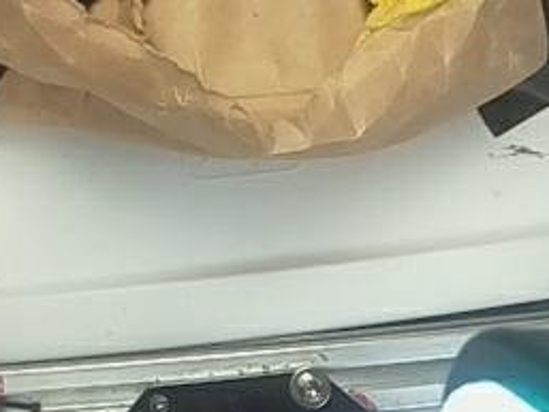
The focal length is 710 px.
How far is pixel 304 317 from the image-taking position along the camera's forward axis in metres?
0.303

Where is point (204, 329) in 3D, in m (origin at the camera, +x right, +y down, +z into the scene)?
(-0.029, 0.052, 0.297)

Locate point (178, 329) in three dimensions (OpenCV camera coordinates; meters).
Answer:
(-0.039, 0.052, 0.295)

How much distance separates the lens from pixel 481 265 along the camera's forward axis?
12.41 inches

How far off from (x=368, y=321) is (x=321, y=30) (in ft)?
0.405

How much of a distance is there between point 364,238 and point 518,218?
68 mm

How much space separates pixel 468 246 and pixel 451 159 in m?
0.038

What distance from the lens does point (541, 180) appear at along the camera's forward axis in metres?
0.321

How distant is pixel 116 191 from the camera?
0.292m

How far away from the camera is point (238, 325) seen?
0.299m

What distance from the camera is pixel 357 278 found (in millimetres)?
307

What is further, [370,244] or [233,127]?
[370,244]

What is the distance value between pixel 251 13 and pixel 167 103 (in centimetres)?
14.2

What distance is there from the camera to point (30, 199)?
0.941 ft

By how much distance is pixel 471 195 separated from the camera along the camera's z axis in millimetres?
316

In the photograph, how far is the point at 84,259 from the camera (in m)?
0.290

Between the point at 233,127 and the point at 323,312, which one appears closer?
the point at 233,127

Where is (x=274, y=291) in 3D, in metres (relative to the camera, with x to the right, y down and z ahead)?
(0.000, 0.036, 0.301)

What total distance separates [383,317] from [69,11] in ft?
0.651

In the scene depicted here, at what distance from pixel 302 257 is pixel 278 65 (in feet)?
0.267
